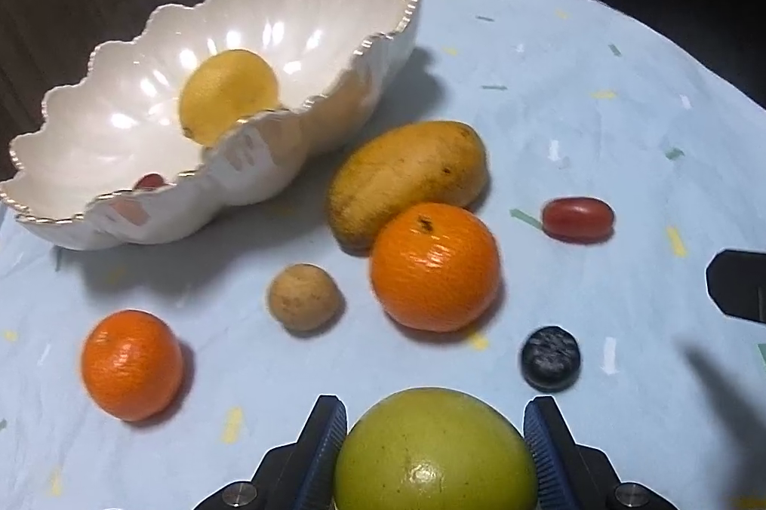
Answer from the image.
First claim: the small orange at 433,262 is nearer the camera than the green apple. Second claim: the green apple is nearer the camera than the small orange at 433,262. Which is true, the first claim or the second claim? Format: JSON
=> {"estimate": "the second claim"}
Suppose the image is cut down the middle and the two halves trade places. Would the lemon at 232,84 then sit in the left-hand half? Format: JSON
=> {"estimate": "no"}
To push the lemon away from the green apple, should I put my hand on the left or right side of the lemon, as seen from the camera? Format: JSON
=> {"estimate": "right"}
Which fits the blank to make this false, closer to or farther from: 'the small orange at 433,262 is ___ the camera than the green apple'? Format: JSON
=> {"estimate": "closer to"}
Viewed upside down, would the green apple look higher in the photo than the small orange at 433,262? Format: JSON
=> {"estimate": "yes"}
